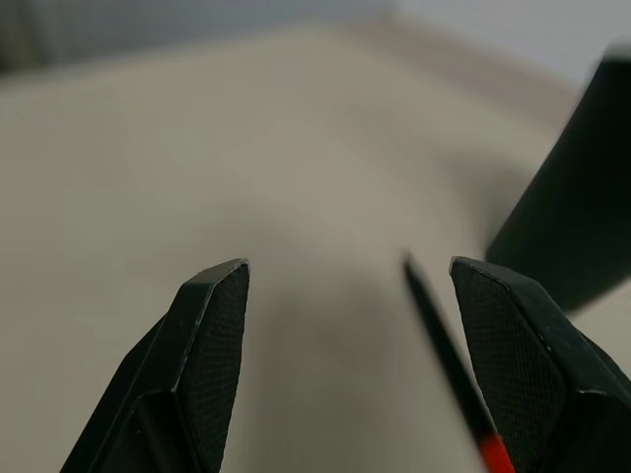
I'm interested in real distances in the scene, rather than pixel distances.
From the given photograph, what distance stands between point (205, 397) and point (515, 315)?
0.187ft

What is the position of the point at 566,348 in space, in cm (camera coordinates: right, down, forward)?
(4.0, 1.8, 6.1)

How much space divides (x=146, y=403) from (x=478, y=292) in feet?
0.23

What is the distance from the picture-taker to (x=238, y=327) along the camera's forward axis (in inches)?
3.58

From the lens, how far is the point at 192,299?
0.07m

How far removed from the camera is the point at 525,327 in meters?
0.07

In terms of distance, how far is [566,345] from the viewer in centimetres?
6.2

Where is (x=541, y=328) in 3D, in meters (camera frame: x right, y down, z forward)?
(0.038, 0.015, 0.065)

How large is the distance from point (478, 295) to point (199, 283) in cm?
6.1

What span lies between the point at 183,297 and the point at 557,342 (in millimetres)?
65

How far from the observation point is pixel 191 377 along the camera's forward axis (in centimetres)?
6.2

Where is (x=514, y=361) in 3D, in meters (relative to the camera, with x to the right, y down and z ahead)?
(0.036, 0.022, 0.070)

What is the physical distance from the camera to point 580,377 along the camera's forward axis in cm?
5.7

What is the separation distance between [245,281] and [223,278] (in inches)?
0.77

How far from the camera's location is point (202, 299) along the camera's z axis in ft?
0.24

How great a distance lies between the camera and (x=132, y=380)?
60mm

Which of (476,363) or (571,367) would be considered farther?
(476,363)

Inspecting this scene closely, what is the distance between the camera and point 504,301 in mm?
75

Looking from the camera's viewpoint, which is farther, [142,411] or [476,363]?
[476,363]

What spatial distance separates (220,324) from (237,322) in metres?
0.01

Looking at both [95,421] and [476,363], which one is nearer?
[95,421]
